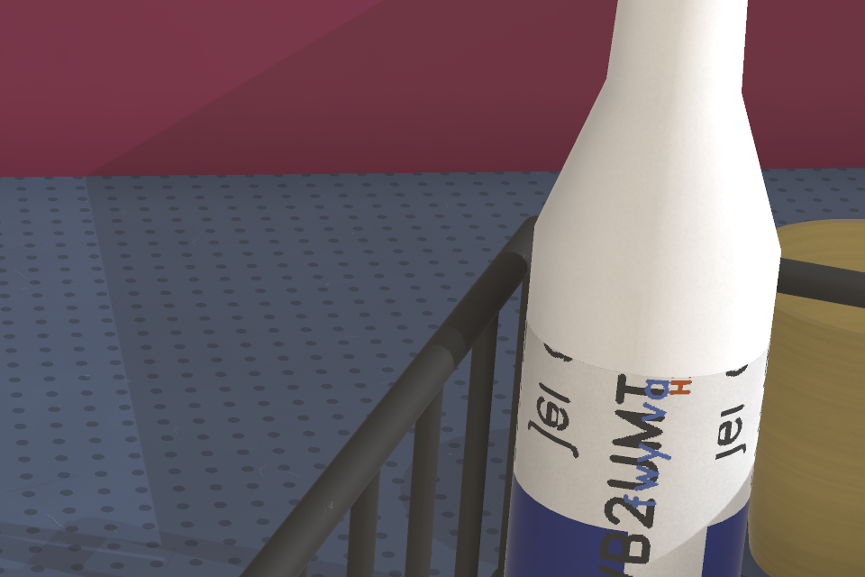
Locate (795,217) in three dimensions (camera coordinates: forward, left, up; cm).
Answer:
(103.4, -14.3, 2.8)

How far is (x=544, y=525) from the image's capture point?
645 mm

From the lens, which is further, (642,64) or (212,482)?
(212,482)

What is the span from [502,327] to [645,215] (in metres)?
0.313

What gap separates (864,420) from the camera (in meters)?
0.721

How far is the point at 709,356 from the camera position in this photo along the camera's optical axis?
0.618 metres

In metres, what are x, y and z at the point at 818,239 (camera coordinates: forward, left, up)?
(0.784, -0.116, 0.015)

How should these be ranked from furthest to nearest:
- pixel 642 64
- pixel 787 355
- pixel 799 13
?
pixel 799 13 > pixel 787 355 > pixel 642 64

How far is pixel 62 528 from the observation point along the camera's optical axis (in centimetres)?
76.7

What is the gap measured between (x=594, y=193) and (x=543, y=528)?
0.288ft

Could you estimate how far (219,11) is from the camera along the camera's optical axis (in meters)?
1.009

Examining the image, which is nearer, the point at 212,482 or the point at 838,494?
the point at 838,494

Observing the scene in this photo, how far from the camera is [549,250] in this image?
0.624m

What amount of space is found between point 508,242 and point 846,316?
154mm

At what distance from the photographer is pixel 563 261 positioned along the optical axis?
619 millimetres

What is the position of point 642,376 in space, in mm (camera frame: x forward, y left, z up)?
(618, -50, -21)

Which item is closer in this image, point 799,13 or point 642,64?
point 642,64

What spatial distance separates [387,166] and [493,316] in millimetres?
405

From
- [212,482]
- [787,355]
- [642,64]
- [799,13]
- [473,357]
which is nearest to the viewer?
[642,64]

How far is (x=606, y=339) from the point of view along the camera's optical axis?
2.025 ft

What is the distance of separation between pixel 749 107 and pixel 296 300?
0.786ft

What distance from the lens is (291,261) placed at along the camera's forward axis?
961 millimetres

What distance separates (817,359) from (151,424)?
22.7 centimetres
